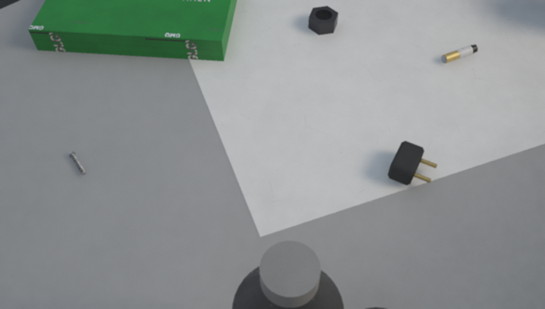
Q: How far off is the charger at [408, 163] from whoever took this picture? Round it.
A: I'd estimate 49 centimetres.
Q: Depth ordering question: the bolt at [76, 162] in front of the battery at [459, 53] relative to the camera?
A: Yep.
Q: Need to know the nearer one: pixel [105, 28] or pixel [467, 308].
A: pixel [467, 308]
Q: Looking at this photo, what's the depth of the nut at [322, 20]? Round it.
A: Looks like 63 centimetres.
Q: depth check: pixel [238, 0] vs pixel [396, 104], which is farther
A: Pixel [238, 0], I'd say.
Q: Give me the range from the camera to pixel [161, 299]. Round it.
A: 43 centimetres.
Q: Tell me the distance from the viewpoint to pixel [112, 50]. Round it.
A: Pixel [112, 50] sits about 61 centimetres away.
